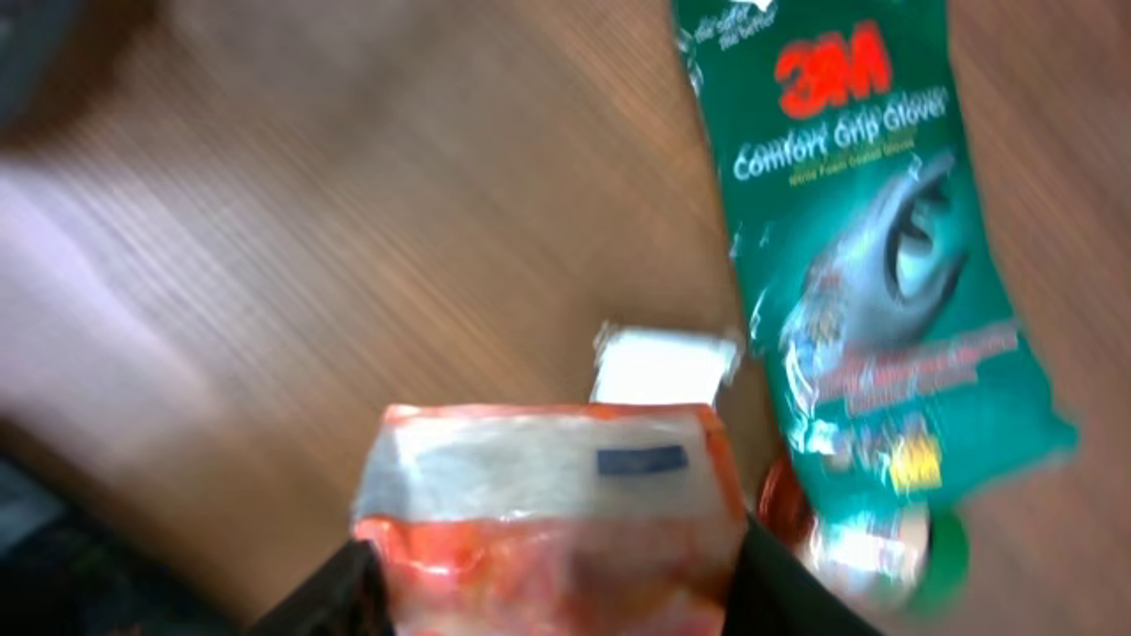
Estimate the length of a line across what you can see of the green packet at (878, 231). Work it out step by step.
Actual span ≈ 13.1 cm
Opposite edges: (737, 274), (977, 201)
Apparent span = √((977 − 737)² + (274 − 201)²) = 251 px
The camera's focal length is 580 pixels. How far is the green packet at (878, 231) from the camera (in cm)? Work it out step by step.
Distance = focal length × actual span ÷ apparent span = 580 × 13.1 ÷ 251 = 30.3 cm
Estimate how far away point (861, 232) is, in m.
0.29
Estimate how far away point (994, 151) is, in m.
0.31
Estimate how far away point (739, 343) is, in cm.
32.1
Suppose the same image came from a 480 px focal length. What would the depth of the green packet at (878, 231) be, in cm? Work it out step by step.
Distance = focal length × actual span ÷ apparent span = 480 × 13.1 ÷ 251 = 25.1 cm
